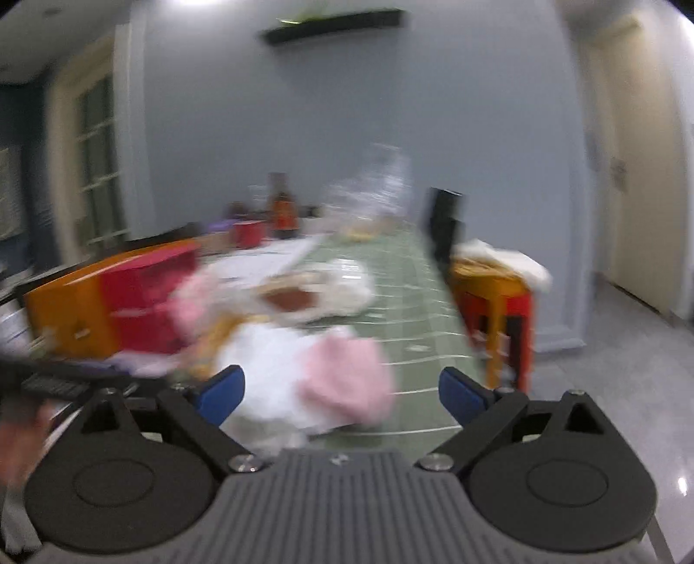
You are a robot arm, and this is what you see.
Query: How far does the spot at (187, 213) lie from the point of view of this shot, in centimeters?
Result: 139 centimeters.
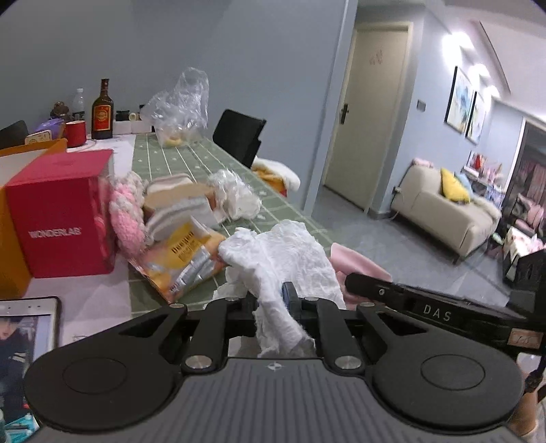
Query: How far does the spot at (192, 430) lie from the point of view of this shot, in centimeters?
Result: 4 centimeters.
